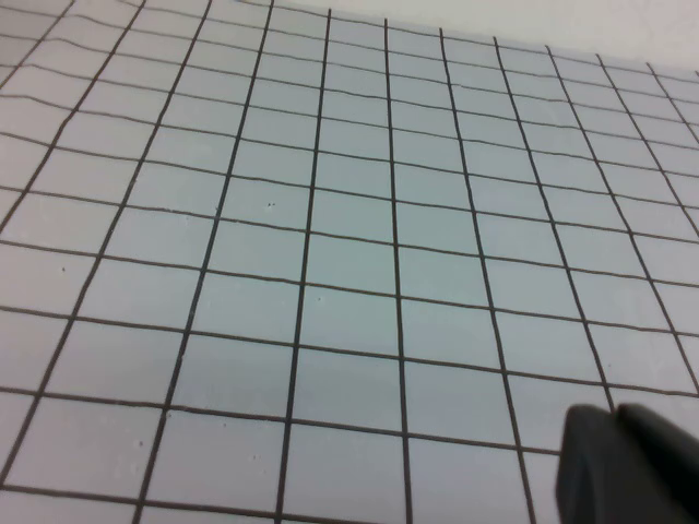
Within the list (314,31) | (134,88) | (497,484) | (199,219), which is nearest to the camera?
(497,484)

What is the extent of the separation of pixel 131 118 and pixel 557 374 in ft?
1.24

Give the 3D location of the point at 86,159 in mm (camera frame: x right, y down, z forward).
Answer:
(-190, -85, 487)

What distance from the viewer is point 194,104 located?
22.25 inches

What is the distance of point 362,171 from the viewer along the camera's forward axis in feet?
1.78

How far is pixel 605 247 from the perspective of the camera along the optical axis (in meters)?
0.53

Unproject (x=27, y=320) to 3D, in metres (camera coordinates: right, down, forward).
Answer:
(-0.179, 0.025, 0.374)

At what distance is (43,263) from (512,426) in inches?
11.73

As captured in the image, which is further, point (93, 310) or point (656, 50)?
point (656, 50)

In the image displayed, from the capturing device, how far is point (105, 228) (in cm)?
44.0

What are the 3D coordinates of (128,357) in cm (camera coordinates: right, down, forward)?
(-12.1, 4.5, 36.8)

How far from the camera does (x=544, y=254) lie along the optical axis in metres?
0.51

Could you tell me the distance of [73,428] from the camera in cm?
33.2

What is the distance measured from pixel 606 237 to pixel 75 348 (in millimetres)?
409

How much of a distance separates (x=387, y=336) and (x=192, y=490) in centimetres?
15.3

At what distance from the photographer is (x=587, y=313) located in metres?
0.47

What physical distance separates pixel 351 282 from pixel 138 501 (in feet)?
0.64

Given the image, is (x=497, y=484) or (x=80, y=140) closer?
(x=497, y=484)

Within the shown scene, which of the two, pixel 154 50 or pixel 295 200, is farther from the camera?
pixel 154 50

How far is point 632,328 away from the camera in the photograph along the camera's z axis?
46.9 centimetres

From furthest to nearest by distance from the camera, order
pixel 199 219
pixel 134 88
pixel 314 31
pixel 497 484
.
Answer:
pixel 314 31 > pixel 134 88 > pixel 199 219 > pixel 497 484

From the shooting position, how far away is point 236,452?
339 millimetres

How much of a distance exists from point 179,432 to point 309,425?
2.67 inches
